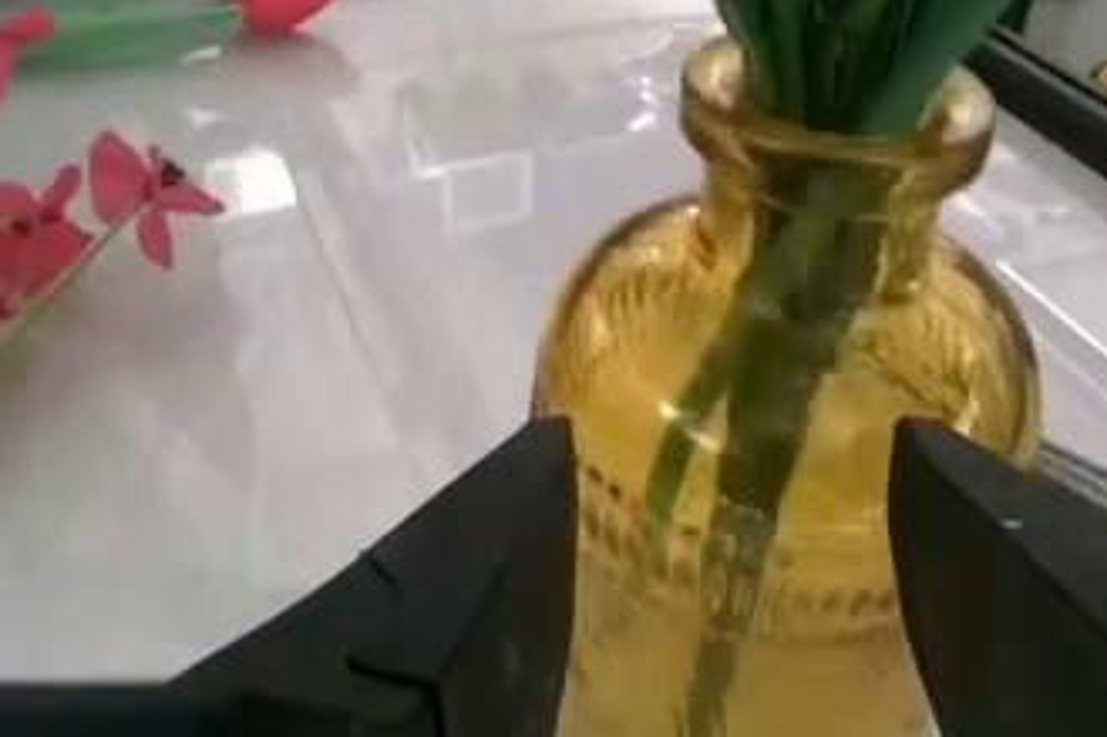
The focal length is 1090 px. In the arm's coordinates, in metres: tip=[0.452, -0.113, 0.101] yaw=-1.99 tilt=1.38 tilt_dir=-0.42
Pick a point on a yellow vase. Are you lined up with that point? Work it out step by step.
Yellow vase: pixel (778, 519)
Spot straight below the gripper: (721, 589)
Error right in the picture ≈ 0.006 m
Error up in the picture ≈ 0.004 m
Picture right, in the arm's axes = (cos(yaw), sin(yaw)) = (cos(-1.99), sin(-1.99)) = (-0.407, -0.913)
Picture up, in the arm's axes = (-sin(yaw), cos(yaw)) = (0.913, -0.407)
Move = error right × picture right + error up × picture up = 0.006 × (-0.407, -0.913) + 0.004 × (0.913, -0.407) = (0.001, -0.007) m
Goal = tip + move = (0.452, -0.113) + (0.001, -0.007) = (0.453, -0.120) m
Length of the move = √(0.001² + (-0.007)²) = 0.007 m
Lined up (within 0.02 m)? 0.007 < 0.02, so yes
